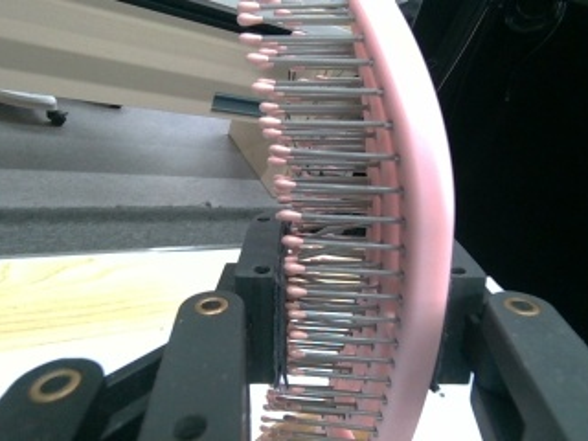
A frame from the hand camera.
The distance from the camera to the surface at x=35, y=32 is 101.8 cm.
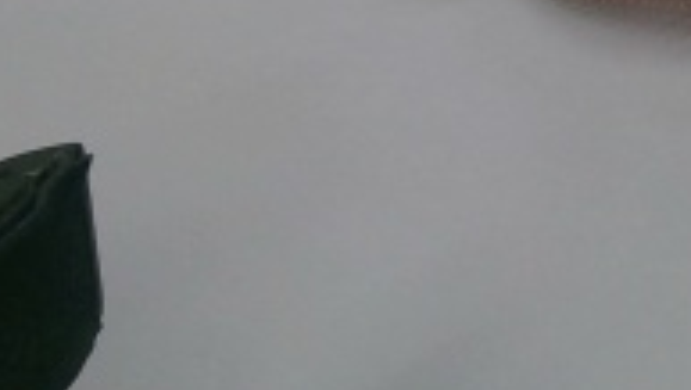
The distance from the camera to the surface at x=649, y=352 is 19.3 cm.
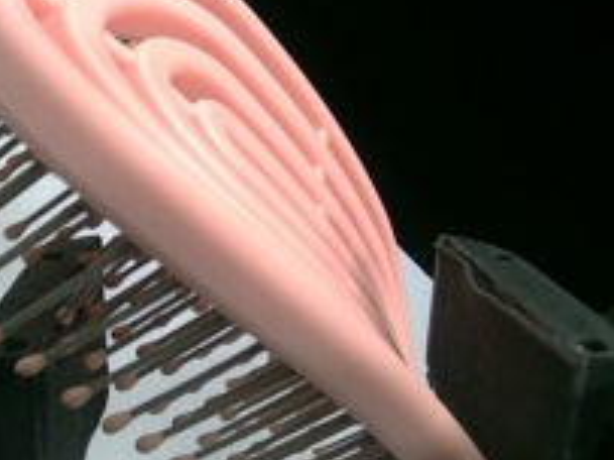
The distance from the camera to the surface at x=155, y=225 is 6.6 cm.
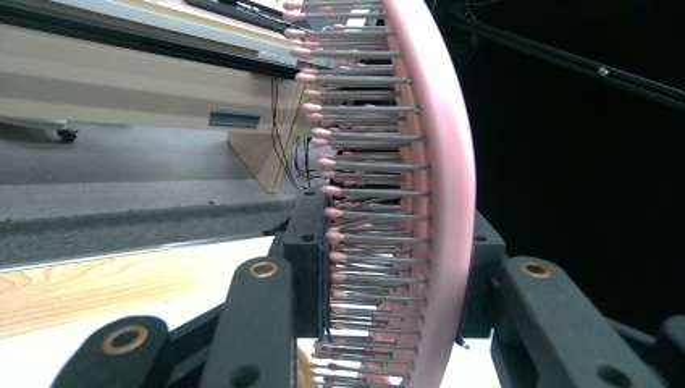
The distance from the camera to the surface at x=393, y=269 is 8.8 cm.
